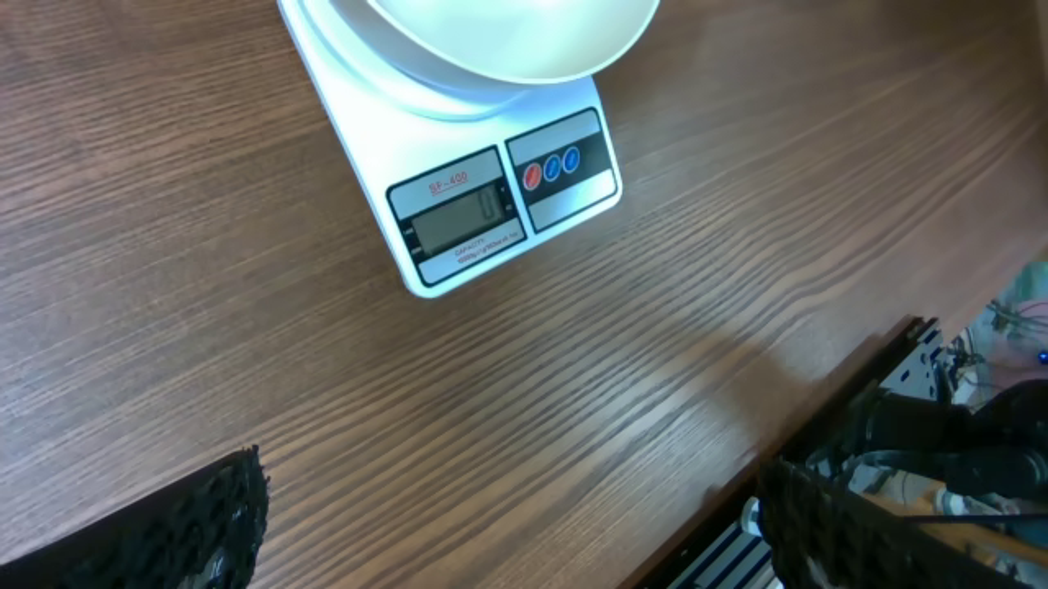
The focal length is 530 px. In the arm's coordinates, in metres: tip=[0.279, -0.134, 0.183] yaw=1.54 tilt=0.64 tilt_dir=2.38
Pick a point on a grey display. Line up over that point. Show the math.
Grey display: pixel (470, 213)
Going straight down, the gripper lands at: (350, 360)
Offset right in the image ≈ 0.058 m
Offset up in the image ≈ 0.078 m
Image right, in the arm's axes = (cos(yaw), sin(yaw)) = (cos(1.54), sin(1.54)) = (0.031, 1.000)
Image up, in the arm's axes = (-sin(yaw), cos(yaw)) = (-1.000, 0.031)
Move = offset right × image right + offset up × image up = 0.058 × (0.031, 1.000) + 0.078 × (-1.000, 0.031) = (-0.076, 0.060) m
Target = tip + move = (0.279, -0.134) + (-0.076, 0.060) = (0.203, -0.074) m
Length of the move = √((-0.076)² + 0.060²) = 0.097 m
Lined up before the move (within 0.02 m)? 0.097 ≥ 0.02, so no
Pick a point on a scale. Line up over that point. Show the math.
Scale: pixel (485, 166)
Going straight down, the gripper lands at: (350, 360)
Offset right in the image ≈ 0.065 m
Offset up in the image ≈ 0.104 m
Image right, in the arm's axes = (cos(yaw), sin(yaw)) = (cos(1.54), sin(1.54)) = (0.031, 1.000)
Image up, in the arm's axes = (-sin(yaw), cos(yaw)) = (-1.000, 0.031)
Move = offset right × image right + offset up × image up = 0.065 × (0.031, 1.000) + 0.104 × (-1.000, 0.031) = (-0.102, 0.068) m
Target = tip + move = (0.279, -0.134) + (-0.102, 0.068) = (0.177, -0.066) m
Length of the move = √((-0.102)² + 0.068²) = 0.123 m
Lined up before the move (within 0.02 m)? 0.123 ≥ 0.02, so no
